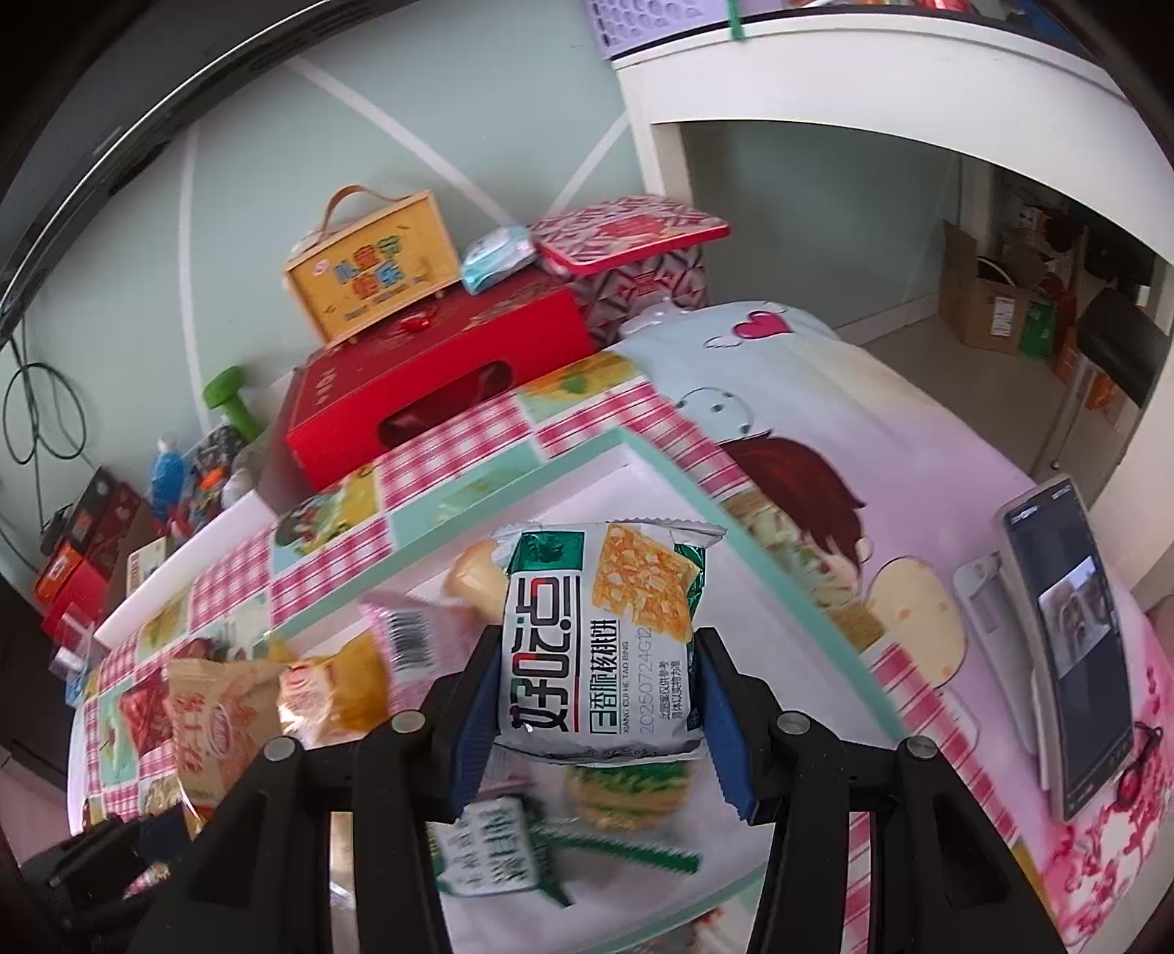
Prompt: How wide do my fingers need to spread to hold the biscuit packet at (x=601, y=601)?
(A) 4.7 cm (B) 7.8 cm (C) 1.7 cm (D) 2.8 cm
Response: A

